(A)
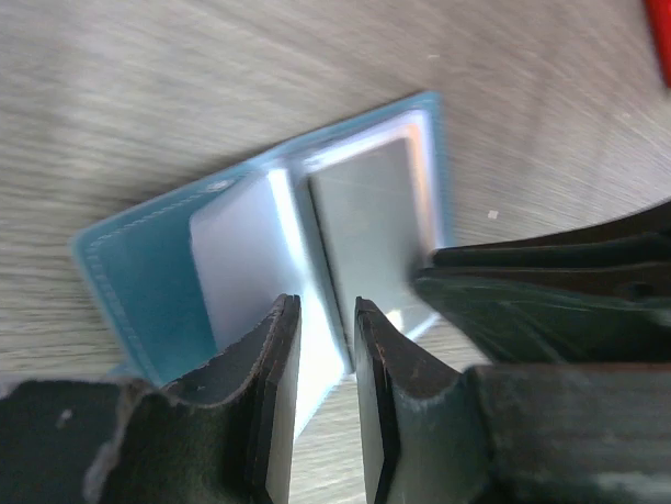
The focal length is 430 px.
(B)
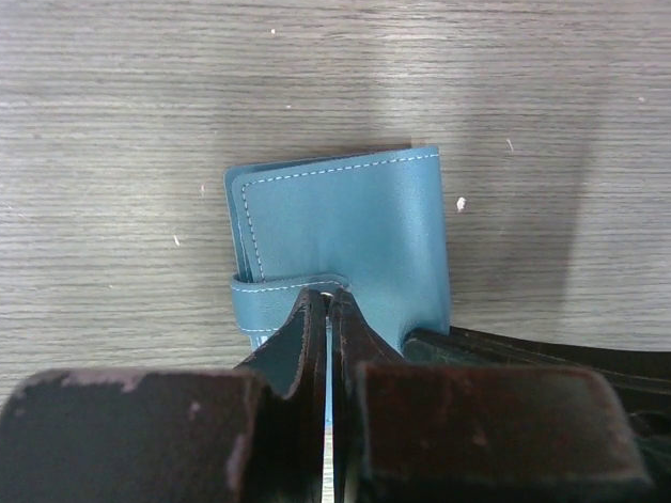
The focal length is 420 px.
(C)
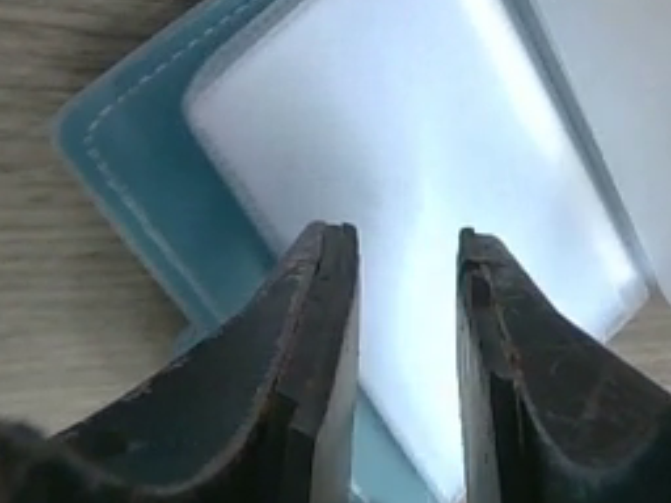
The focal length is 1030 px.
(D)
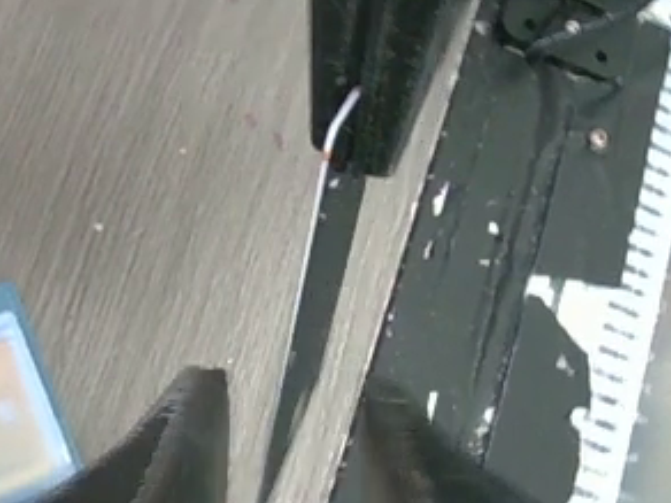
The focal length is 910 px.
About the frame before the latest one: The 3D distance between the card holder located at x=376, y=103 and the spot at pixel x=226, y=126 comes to 0.025 m.
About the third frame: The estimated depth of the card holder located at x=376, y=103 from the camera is 0.164 m.
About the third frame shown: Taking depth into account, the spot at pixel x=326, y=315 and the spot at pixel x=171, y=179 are 0.056 m apart.
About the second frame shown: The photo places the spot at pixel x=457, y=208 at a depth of 0.170 m.
